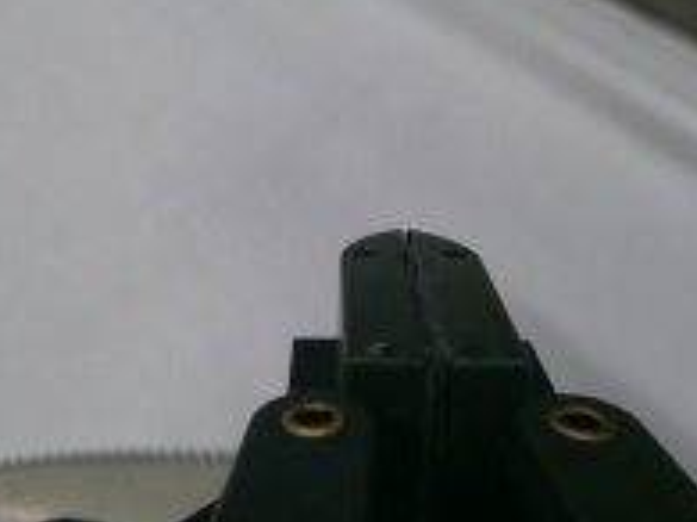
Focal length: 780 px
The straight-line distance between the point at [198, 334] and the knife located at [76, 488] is 1.5 in.
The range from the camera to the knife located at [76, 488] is 5.9 in.
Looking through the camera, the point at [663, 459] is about 2.6 in away.
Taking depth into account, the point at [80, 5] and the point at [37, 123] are 1.7 in apart.
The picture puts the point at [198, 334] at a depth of 6.5 in.
